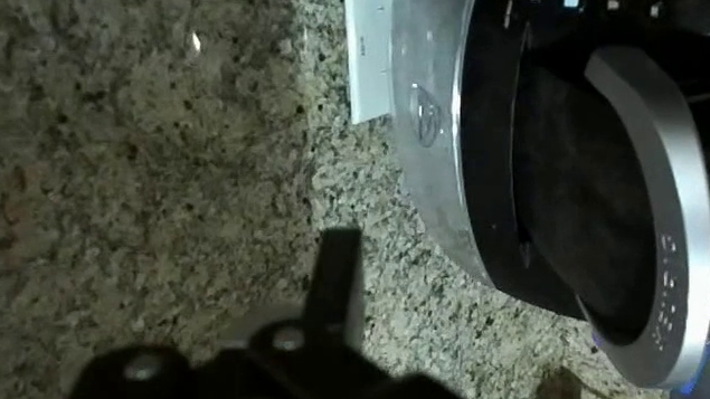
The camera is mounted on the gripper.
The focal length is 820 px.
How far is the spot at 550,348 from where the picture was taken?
Roughly 0.874 m

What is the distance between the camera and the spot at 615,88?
Roughly 0.318 m

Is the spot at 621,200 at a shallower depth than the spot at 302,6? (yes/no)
Yes

